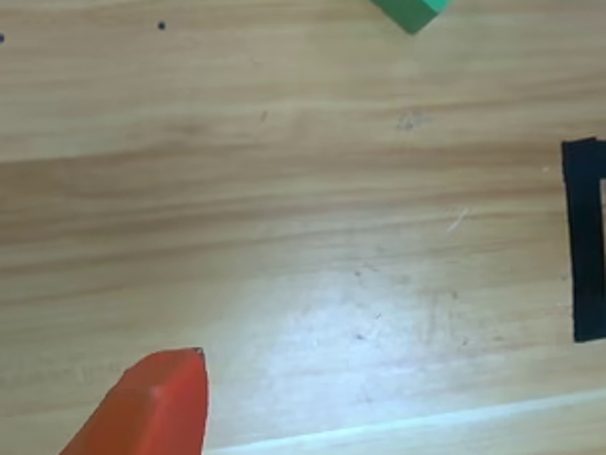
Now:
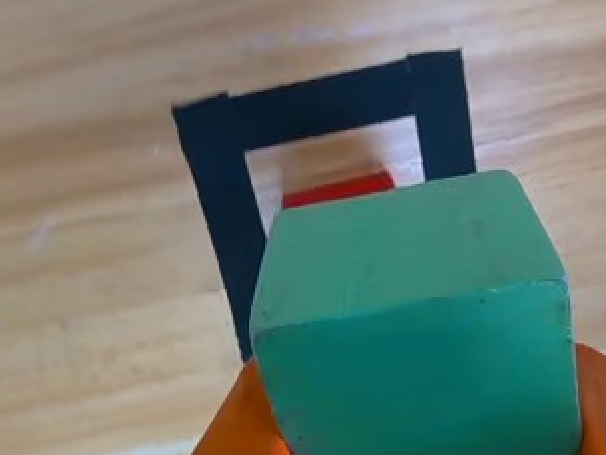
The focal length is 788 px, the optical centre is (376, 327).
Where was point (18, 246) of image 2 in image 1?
[439, 228]
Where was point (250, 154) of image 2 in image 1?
[603, 181]
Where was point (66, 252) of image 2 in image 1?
[471, 237]
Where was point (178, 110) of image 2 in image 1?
[565, 145]
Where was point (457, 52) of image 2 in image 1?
out of view
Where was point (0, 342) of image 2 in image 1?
[407, 303]
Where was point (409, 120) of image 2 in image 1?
out of view
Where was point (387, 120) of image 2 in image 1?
out of view
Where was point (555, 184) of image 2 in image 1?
out of view
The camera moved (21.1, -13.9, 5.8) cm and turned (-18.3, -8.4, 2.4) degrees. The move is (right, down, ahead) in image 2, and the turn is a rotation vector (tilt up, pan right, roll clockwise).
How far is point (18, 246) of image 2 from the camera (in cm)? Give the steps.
In image 1: (439, 228)
Lens distortion: small
With the camera's turn undone = (439, 228) rotated by (18.3, 8.4, -2.4) degrees = (561, -60)
Shift in x = 561 - 18 = 543 px
Pixels from centre = 561 - 376 = 185 px
Depth = (focal length * move right - pixels from centre * move ahead) / shift = (788 * 21.1 - 185 * 5.8) / 543 = (16626.8 - 1073) / 543 = 15553.8 / 543 = 28.6 cm
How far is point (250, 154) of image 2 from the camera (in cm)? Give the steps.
In image 1: (603, 181)
Lens distortion: small
With the camera's turn undone = (603, 181) rotated by (18.3, 8.4, -2.4) degrees = (761, -140)
Shift in x = 761 - 250 = 511 px
Pixels from centre = 761 - 376 = 385 px
Depth = (focal length * move right - pixels from centre * move ahead) / shift = (788 * 21.1 - 385 * 5.8) / 511 = (16626.8 - 2233) / 511 = 14393.8 / 511 = 28.2 cm
